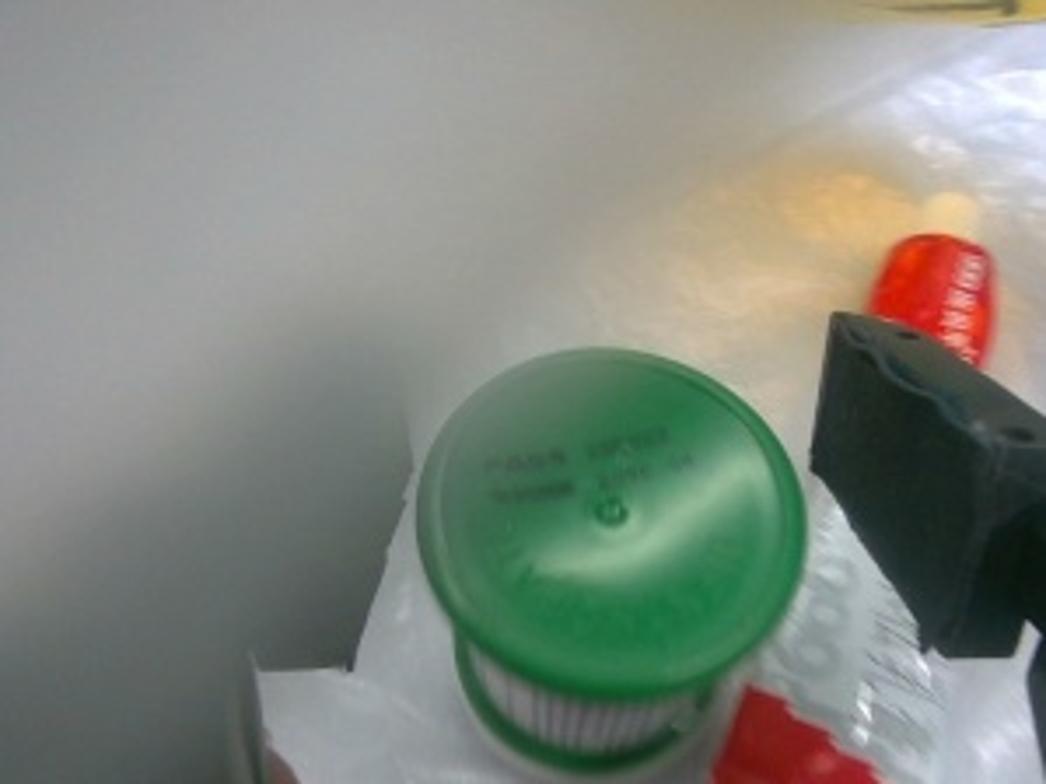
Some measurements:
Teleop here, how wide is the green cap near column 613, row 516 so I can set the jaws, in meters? About 0.038 m
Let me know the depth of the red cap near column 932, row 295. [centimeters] About 14.4 cm
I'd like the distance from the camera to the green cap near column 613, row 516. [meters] About 0.074 m
